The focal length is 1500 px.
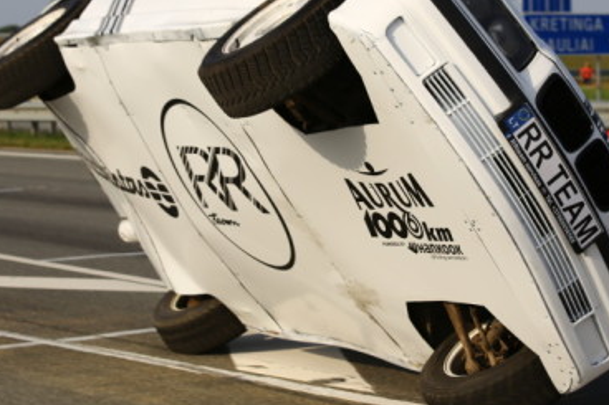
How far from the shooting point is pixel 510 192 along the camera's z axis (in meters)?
5.93

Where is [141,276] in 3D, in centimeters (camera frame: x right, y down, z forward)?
(-132, 60, 1218)

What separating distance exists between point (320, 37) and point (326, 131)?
51cm

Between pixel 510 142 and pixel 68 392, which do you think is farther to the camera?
pixel 68 392

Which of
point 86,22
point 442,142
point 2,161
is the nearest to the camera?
point 442,142

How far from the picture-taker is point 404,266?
21.4 ft

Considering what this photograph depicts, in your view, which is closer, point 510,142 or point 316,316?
point 510,142

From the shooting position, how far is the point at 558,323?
606 centimetres

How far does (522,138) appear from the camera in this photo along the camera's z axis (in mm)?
5947

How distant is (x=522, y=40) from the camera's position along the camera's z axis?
6210mm

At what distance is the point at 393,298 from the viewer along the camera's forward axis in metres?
6.75

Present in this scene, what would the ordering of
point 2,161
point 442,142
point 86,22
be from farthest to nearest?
point 2,161, point 86,22, point 442,142

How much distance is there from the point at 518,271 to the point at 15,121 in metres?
27.2

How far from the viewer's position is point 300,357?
8.73 meters

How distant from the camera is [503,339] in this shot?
6.66 metres

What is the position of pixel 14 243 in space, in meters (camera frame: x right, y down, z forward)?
(-2.79, 0.40, 14.47)

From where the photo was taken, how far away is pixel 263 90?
5.96 meters

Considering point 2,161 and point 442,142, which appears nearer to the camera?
point 442,142

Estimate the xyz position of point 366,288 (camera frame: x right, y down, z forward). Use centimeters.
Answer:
(28, 39, 683)

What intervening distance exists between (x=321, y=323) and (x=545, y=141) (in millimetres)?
1810

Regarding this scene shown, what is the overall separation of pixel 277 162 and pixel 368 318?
0.93 m

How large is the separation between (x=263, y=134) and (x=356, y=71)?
2.15 feet

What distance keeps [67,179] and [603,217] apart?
15.9 meters
